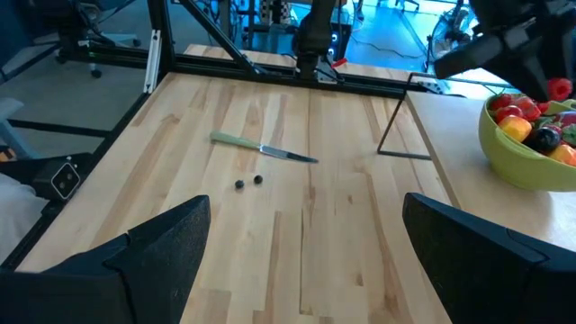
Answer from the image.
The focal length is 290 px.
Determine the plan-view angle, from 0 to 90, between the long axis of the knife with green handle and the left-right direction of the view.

~14 degrees

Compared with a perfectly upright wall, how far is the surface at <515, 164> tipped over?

~32 degrees

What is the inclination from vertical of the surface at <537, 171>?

~22 degrees

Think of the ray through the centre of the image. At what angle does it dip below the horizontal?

~44 degrees

